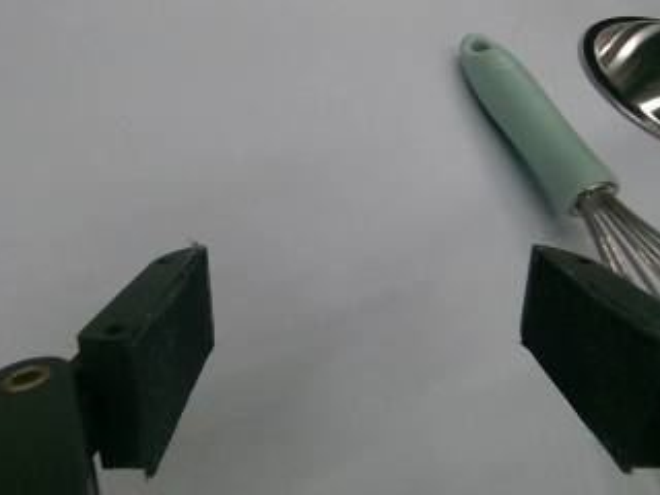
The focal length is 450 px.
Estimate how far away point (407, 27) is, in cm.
26.6
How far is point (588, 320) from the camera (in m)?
0.077
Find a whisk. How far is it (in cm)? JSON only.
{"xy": [638, 252], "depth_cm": 16.1}
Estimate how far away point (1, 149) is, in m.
0.175
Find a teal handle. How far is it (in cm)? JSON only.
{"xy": [568, 170], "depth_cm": 17.4}
